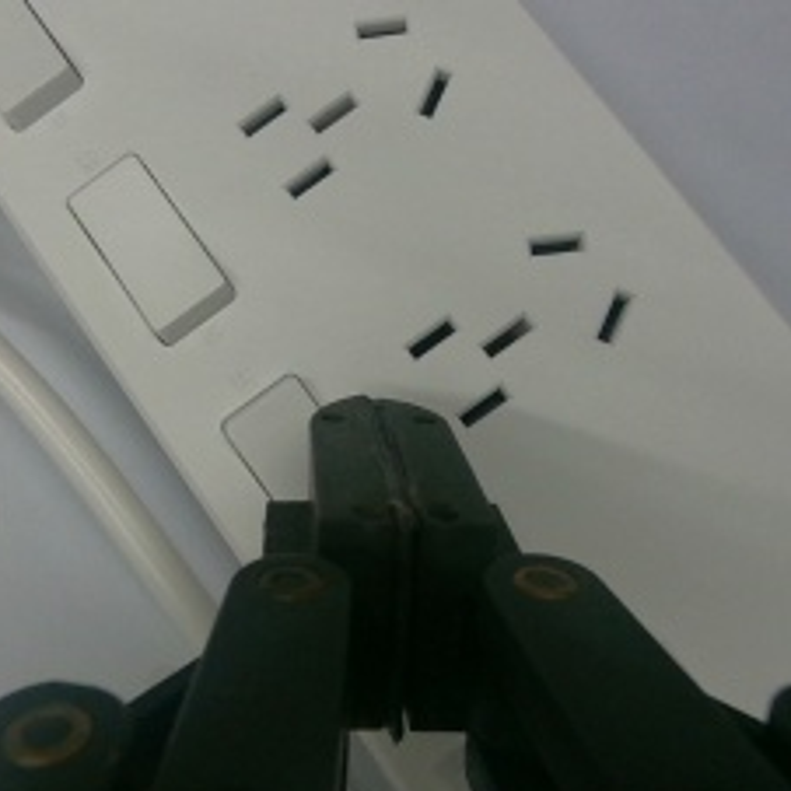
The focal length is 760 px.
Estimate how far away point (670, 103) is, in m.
0.14
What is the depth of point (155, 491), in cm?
14.0
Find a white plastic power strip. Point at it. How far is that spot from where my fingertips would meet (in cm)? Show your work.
Where the fingertips would meet: at (363, 463), depth ≈ 11.2 cm
White plastic power strip: at (337, 201), depth ≈ 11.7 cm
Ahead = object depth − fingertip depth = 11.7 − 11.2 = 0.5 cm
Right of the fingertips ≈ -0.3 cm
Down from the fingertips ≈ -4.0 cm
Straight-line distance = √(ahead² + right² + down²) = √(0.5² + (-0.3)² + (-4.0)²) = 4.0 cm
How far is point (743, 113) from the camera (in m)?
0.14
